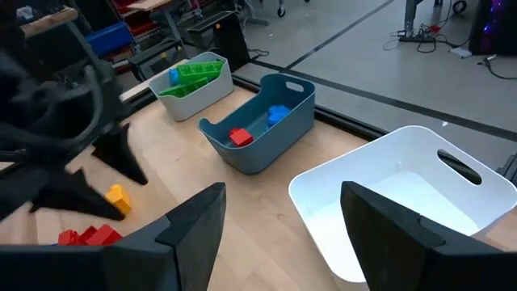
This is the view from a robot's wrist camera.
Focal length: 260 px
(1) Shift needed to aim at the orange block seen at (117, 196), excluding any forward motion?
A: right by 26.0 centimeters, then down by 18.5 centimeters B: right by 26.0 centimeters, then up by 18.5 centimeters C: left by 26.0 centimeters, then down by 18.5 centimeters D: left by 26.0 centimeters, then up by 18.5 centimeters
Solution: C
(2) Report the horizontal and vertical correction that brings the gripper in line with the small red single-stud cube seen at (105, 238).
A: left by 24.8 centimeters, then down by 21.5 centimeters B: right by 24.8 centimeters, then up by 21.5 centimeters C: left by 24.8 centimeters, then up by 21.5 centimeters D: right by 24.8 centimeters, then down by 21.5 centimeters
Solution: A
(3) what's the forward distance to the small red single-stud cube seen at (105, 238) from the fingertips along the tool axis
A: 11.1 centimeters B: 22.8 centimeters
Solution: B
